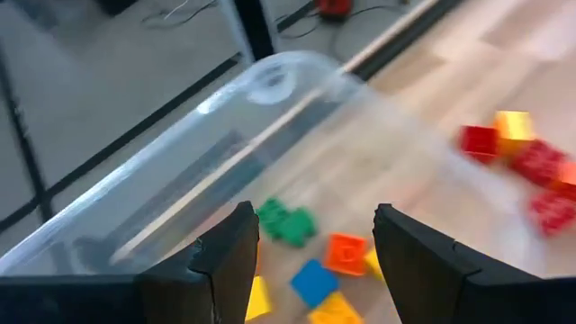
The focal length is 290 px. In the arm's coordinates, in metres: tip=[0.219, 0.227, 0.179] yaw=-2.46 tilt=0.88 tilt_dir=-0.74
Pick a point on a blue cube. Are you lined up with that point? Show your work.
Blue cube: at (315, 282)
Going straight down, the gripper lands at: (336, 278)
Offset right in the image ≈ -0.018 m
Offset up in the image ≈ -0.003 m
Image right, in the arm's axes = (cos(yaw), sin(yaw)) = (cos(-2.46), sin(-2.46)) = (-0.777, -0.630)
Image up, in the arm's axes = (-sin(yaw), cos(yaw)) = (0.630, -0.777)
Move = offset right · image right + offset up · image up = -0.018 · (-0.777, -0.630) + (-0.003) · (0.630, -0.777) = (0.012, 0.014) m
New position = tip + move = (0.219, 0.227) + (0.012, 0.014) = (0.231, 0.241) m
Distance to move = √(0.012² + 0.014²) = 0.018 m
Lined up (within 0.02 m)? 0.018 < 0.02, so yes
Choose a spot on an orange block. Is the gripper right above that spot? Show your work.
Orange block: at (346, 246)
Going straight down, the gripper lands at: (336, 278)
Offset right in the image ≈ 0.011 m
Offset up in the image ≈ 0.026 m
Image right, in the arm's axes = (cos(yaw), sin(yaw)) = (cos(-2.46), sin(-2.46)) = (-0.777, -0.630)
Image up, in the arm's axes = (-sin(yaw), cos(yaw)) = (0.630, -0.777)
Move = offset right · image right + offset up · image up = 0.011 · (-0.777, -0.630) + 0.026 · (0.630, -0.777) = (0.008, -0.027) m
New position = tip + move = (0.219, 0.227) + (0.008, -0.027) = (0.227, 0.200) m
Distance to move = √(0.008² + (-0.027)²) = 0.028 m
Lined up (within 0.02 m)? 0.028 ≥ 0.02, so no
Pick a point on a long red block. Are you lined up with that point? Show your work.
Long red block: at (479, 138)
Going straight down, the gripper lands at: (336, 278)
Offset right in the image ≈ 0.149 m
Offset up in the image ≈ 0.123 m
Image right, in the arm's axes = (cos(yaw), sin(yaw)) = (cos(-2.46), sin(-2.46)) = (-0.777, -0.630)
Image up, in the arm's axes = (-sin(yaw), cos(yaw)) = (0.630, -0.777)
Move = offset right · image right + offset up · image up = 0.149 · (-0.777, -0.630) + 0.123 · (0.630, -0.777) = (-0.038, -0.189) m
New position = tip + move = (0.219, 0.227) + (-0.038, -0.189) = (0.181, 0.038) m
Distance to move = √((-0.038)² + (-0.189)²) = 0.193 m
Lined up (within 0.02 m)? 0.193 ≥ 0.02, so no
